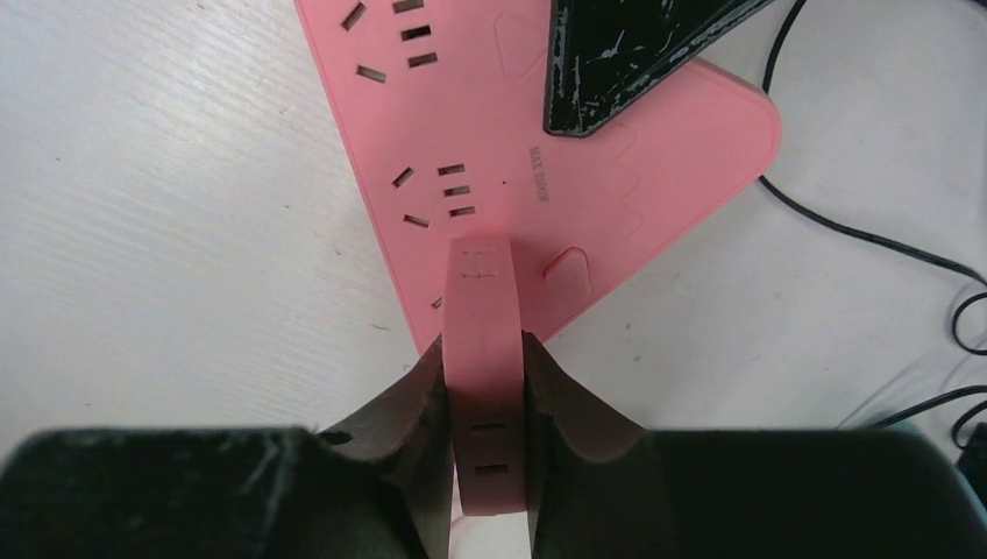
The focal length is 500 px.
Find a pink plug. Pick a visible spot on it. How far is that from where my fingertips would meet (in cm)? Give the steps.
Where the fingertips would meet: pixel (489, 344), depth ~ 14.9 cm
Pink plug: pixel (483, 292), depth ~ 12.4 cm
Ahead = object depth - fingertip depth = 12.4 - 14.9 = -2.5 cm
Right of the fingertips ~ -0.1 cm
Down from the fingertips ~ -1.6 cm
Total distance = sqrt(ahead**2 + right**2 + down**2) = sqrt((-2.5)**2 + (-0.1)**2 + (-1.6)**2) = 3.0 cm
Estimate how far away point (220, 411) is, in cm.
20.7
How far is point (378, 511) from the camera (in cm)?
5.3
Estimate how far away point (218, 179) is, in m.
0.176
